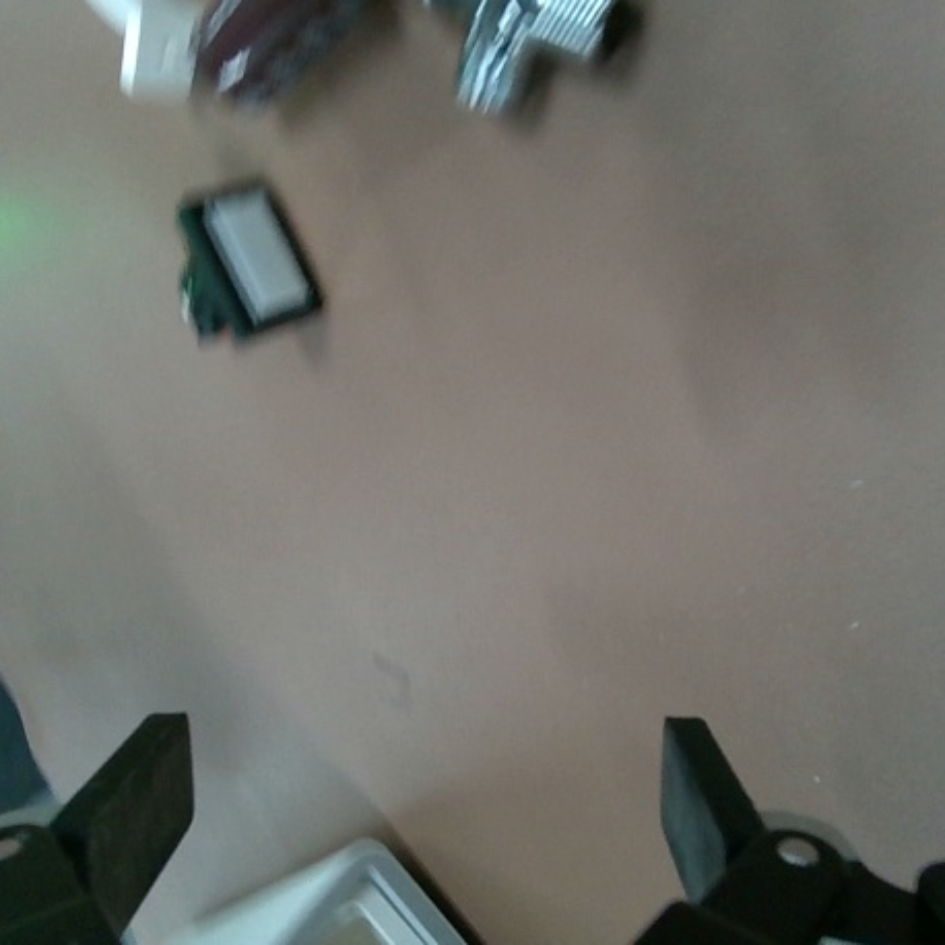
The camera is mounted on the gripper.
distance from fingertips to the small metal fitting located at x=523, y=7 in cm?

17.2

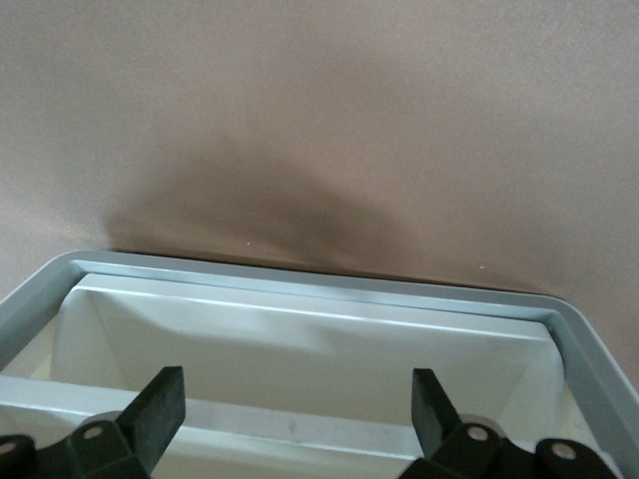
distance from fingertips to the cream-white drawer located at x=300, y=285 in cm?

5.5

